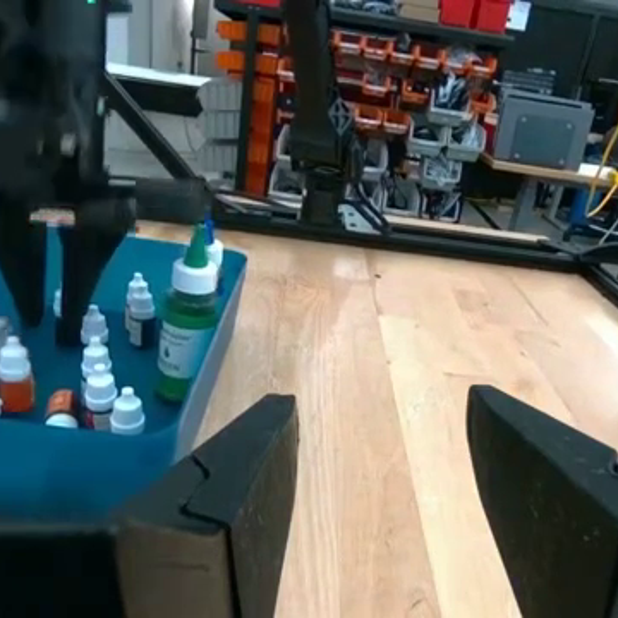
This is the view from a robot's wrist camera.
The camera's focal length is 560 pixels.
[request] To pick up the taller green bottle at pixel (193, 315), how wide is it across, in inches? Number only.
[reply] 1.3
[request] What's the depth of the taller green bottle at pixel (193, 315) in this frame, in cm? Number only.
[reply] 35.0
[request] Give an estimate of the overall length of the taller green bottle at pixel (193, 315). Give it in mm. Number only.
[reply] 118
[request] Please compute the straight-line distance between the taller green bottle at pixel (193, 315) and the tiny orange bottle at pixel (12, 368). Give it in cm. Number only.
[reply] 10.5
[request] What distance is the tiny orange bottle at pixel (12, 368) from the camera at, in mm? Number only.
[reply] 314
